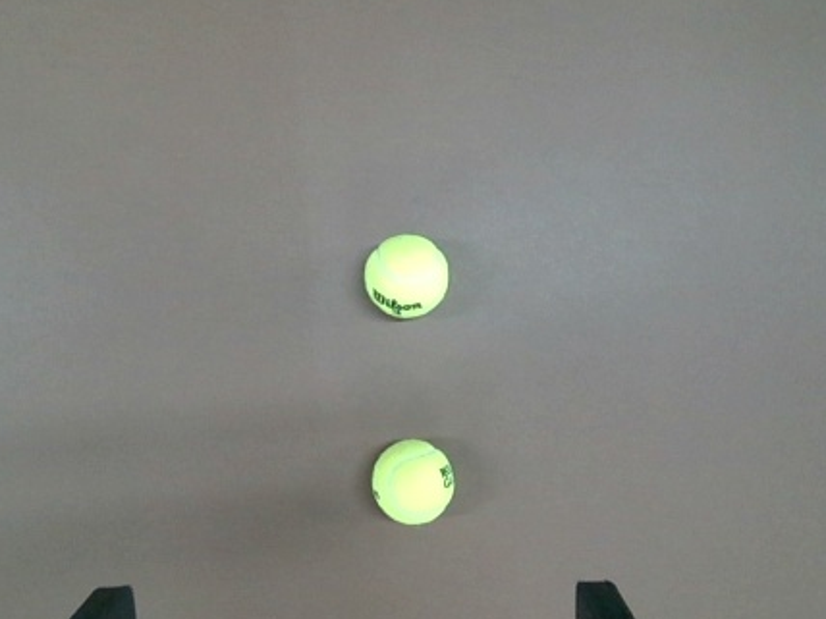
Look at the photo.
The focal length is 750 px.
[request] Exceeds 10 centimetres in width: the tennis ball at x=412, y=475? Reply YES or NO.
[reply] NO
